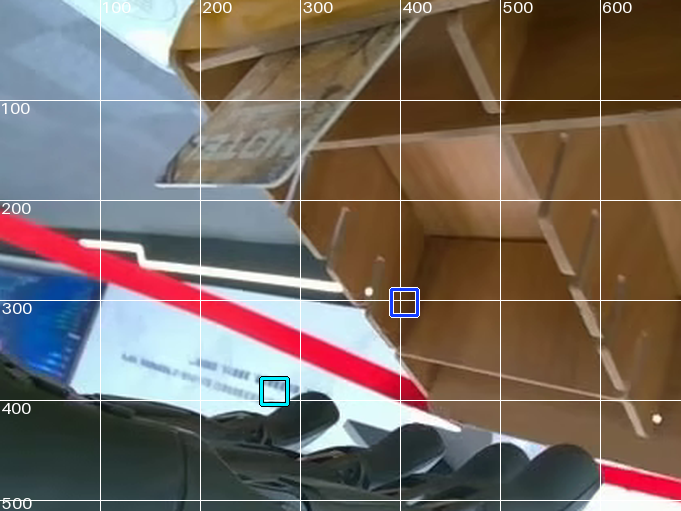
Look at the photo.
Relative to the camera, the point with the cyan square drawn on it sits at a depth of 3808 millimetres.
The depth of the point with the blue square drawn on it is 278 millimetres.
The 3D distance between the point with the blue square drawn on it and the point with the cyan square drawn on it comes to 3624 millimetres.
